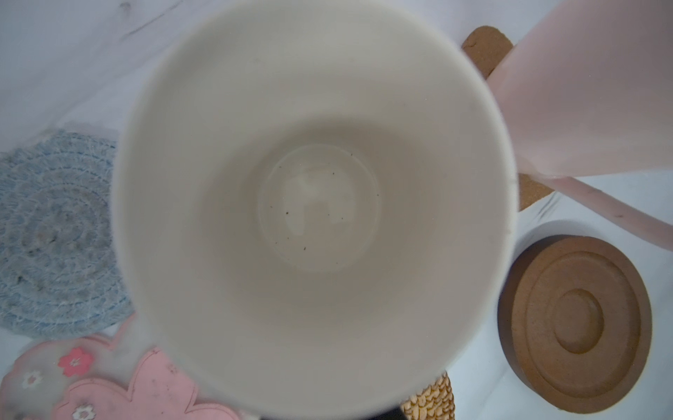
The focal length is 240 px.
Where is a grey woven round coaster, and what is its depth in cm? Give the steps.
Position in the image: (64, 298)
Opposite edges: (66, 132), (66, 337)
Size in the image = 337 - 132 = 205 px
Real size ≈ 10.7 cm
Depth = focal length * real size / size in the image = 240 * 10.7 / 205 = 12.5 cm
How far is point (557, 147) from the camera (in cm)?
10.7
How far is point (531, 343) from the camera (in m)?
0.156
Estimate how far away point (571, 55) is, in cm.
8.8
